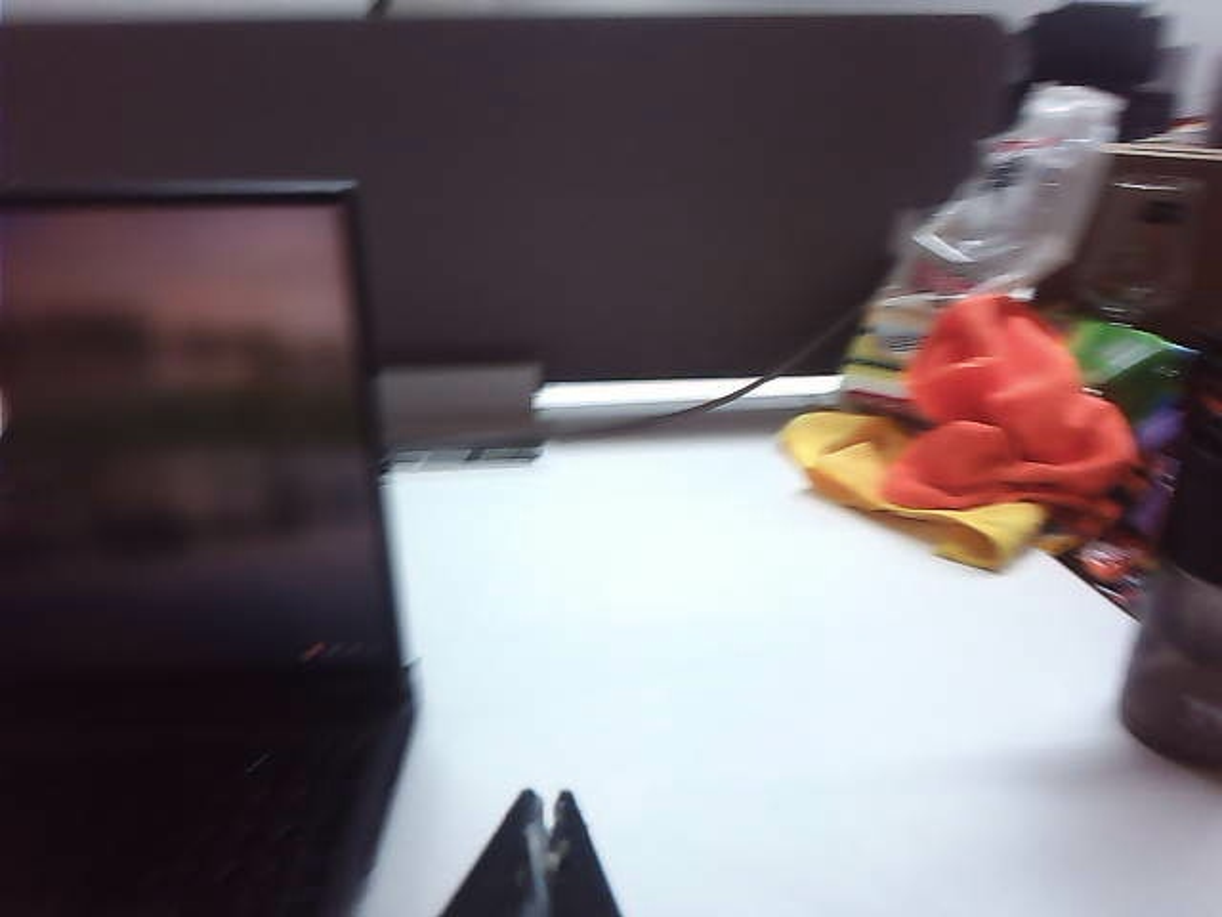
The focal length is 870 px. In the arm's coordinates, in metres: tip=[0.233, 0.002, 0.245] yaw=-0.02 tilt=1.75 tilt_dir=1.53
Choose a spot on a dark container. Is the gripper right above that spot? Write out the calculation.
Dark container: pixel (1173, 667)
Spot straight below the gripper: below the image
Offset right in the image ≈ 0.245 m
Offset up in the image ≈ 0.272 m
Image right, in the arm's axes = (cos(yaw), sin(yaw)) = (cos(-0.02), sin(-0.02)) = (1.000, -0.020)
Image up, in the arm's axes = (-sin(yaw), cos(yaw)) = (0.020, 1.000)
Move = offset right × image right + offset up × image up = 0.245 × (1.000, -0.020) + 0.272 × (0.020, 1.000) = (0.250, 0.267) m
Goal = tip + move = (0.233, 0.002) + (0.250, 0.267) = (0.483, 0.269) m
Distance to move = √(0.250² + 0.267²) = 0.366 m
Lined up (within 0.02 m)? 0.366 ≥ 0.02, so no
